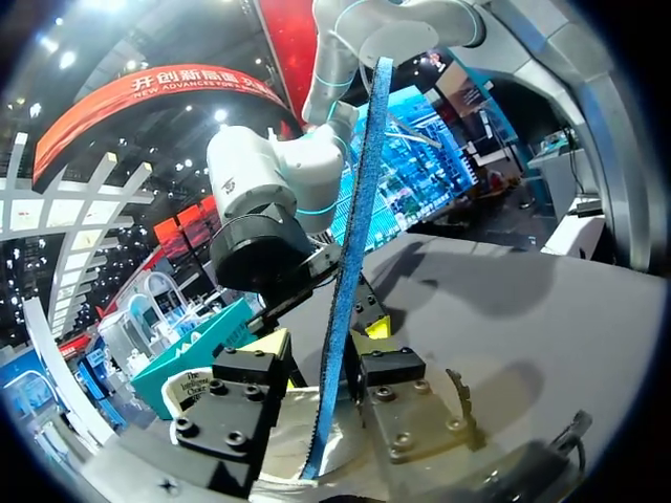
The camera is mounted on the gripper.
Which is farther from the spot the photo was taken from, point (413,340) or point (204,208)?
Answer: point (204,208)
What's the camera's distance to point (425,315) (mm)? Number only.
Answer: 307
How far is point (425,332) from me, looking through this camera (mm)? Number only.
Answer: 271
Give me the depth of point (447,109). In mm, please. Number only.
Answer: 3732
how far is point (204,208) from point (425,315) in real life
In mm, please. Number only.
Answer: 7313
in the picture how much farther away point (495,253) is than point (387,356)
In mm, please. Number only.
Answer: 231
